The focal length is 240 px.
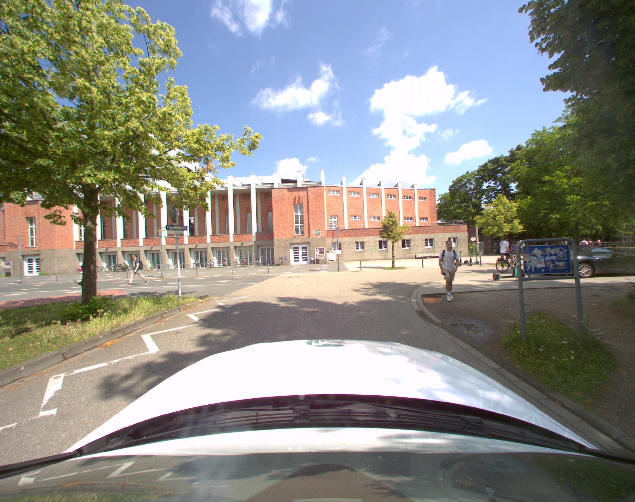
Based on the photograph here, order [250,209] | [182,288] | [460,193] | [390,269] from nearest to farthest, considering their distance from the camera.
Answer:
1. [182,288]
2. [390,269]
3. [250,209]
4. [460,193]

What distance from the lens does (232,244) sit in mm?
30002

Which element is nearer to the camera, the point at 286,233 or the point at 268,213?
the point at 286,233

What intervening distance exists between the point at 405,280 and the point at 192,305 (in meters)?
8.47

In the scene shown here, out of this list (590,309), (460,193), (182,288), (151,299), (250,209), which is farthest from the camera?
(460,193)

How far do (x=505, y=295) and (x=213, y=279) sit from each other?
15.1 meters

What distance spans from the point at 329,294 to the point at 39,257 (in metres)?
40.5

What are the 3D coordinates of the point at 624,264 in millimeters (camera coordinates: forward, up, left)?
(4876, -309, -6211)

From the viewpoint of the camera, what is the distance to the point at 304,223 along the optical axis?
2782 centimetres

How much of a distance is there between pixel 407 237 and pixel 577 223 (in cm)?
1820

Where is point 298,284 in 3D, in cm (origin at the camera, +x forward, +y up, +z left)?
(1083, -157, 107)

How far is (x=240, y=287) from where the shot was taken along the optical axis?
1067 cm

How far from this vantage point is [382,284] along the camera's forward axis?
9.91 m

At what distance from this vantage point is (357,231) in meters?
30.4

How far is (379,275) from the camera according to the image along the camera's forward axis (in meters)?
13.7

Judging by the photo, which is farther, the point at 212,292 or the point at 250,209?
the point at 250,209

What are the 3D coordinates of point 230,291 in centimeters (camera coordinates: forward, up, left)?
(933, -160, 358)

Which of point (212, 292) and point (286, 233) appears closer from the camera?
point (212, 292)

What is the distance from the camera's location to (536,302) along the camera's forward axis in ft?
19.5

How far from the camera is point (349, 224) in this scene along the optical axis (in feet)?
109

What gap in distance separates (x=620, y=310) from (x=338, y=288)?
6.95 m

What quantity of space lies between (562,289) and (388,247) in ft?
75.6

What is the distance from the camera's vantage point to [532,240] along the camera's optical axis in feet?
122
